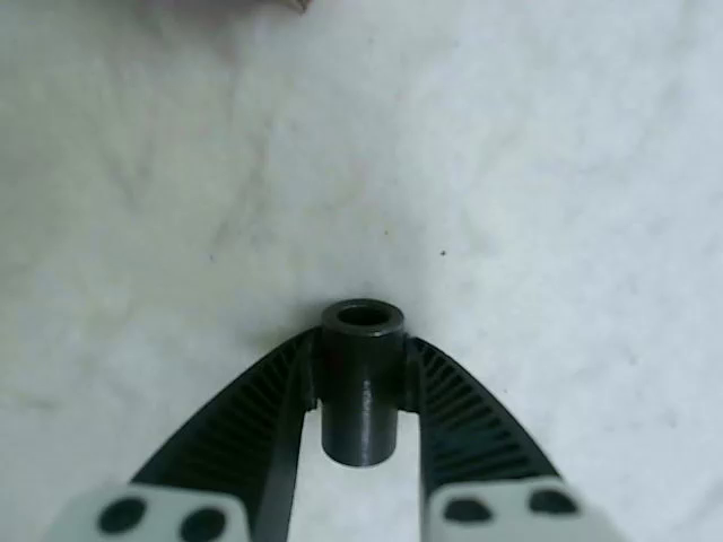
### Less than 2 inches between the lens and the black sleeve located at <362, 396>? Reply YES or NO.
NO

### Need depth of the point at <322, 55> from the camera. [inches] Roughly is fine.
4 inches

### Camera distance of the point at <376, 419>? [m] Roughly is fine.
0.11 metres

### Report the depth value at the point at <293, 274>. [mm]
116 millimetres

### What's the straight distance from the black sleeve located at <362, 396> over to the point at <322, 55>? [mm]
71 millimetres

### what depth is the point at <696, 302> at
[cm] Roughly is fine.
12 centimetres

